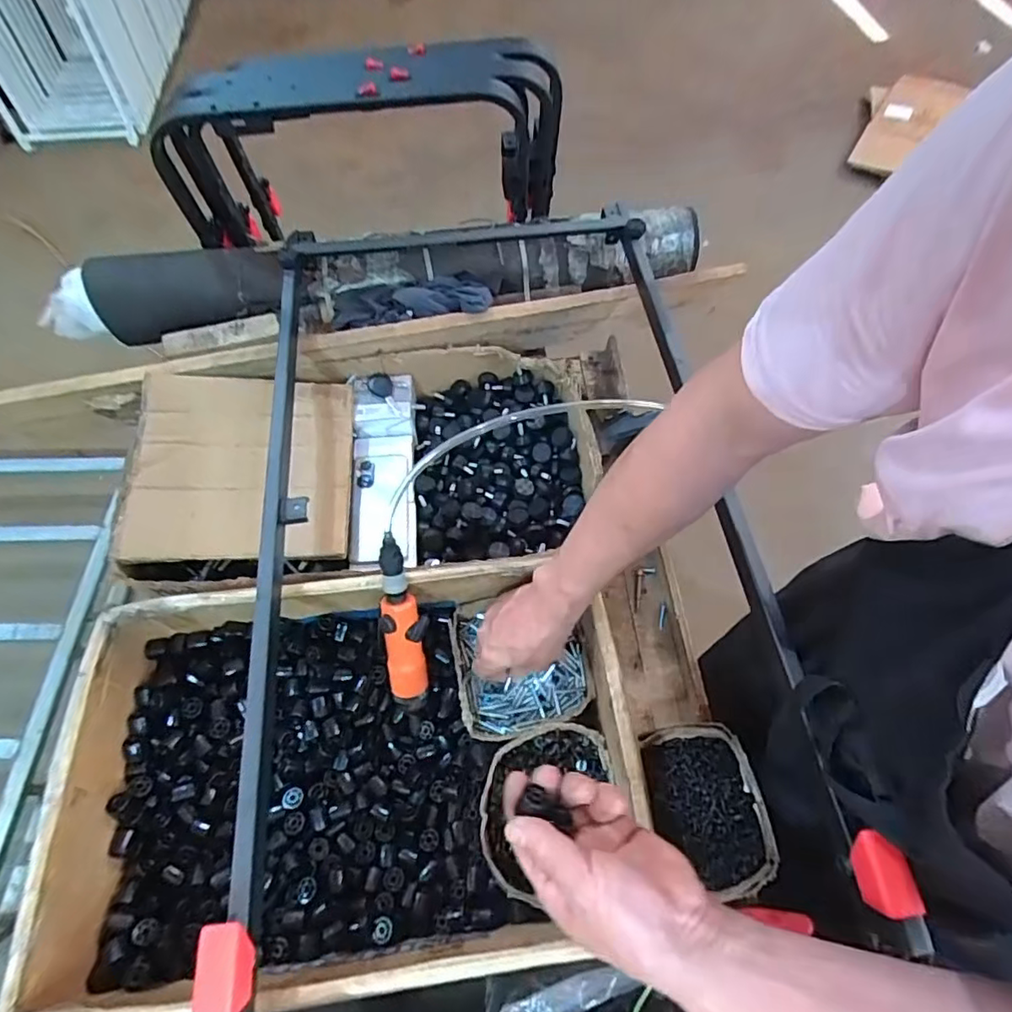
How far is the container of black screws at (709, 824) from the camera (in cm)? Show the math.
Opposite edges: (679, 725), (738, 902)
Physical size ≈ 20.3 cm
Size in the image = sqrt((738 - 679)^2 + (902 - 725)^2) = 187 px
Focal length ≈ 580 px
Depth = focal length * physical size / size in the image = 580 * 20.3 / 187 = 63.0 cm
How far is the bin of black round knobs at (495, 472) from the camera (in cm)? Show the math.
Opposite edges: (492, 362), (492, 559)
Physical size ≈ 26.8 cm
Size in the image = 559 - 362 = 197 px
Depth = focal length * physical size / size in the image = 580 * 26.8 / 197 = 78.9 cm
